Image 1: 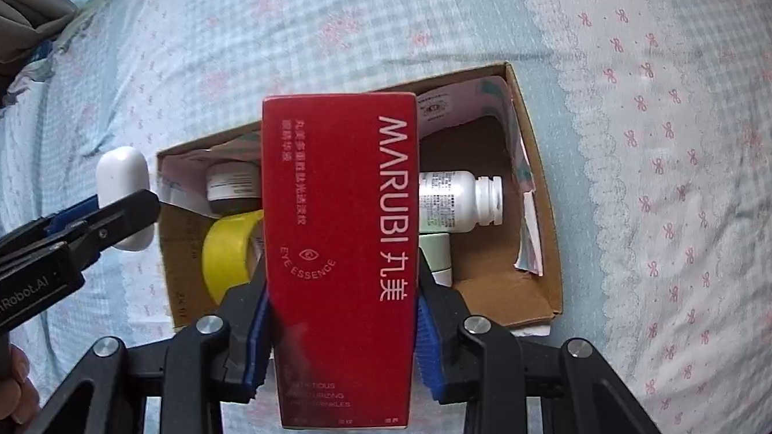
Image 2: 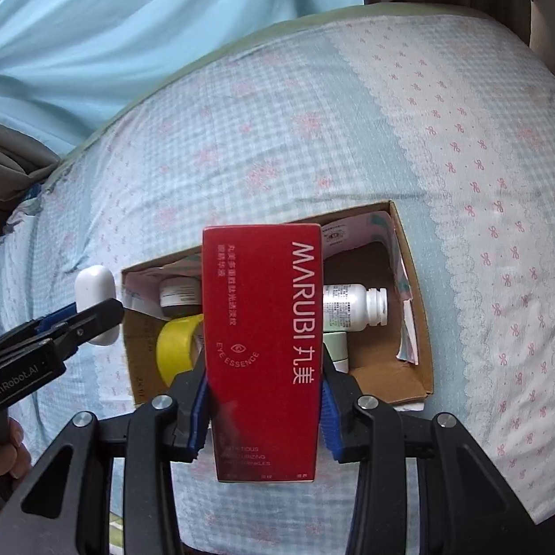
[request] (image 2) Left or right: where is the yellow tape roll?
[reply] left
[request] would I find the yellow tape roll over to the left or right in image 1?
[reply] left
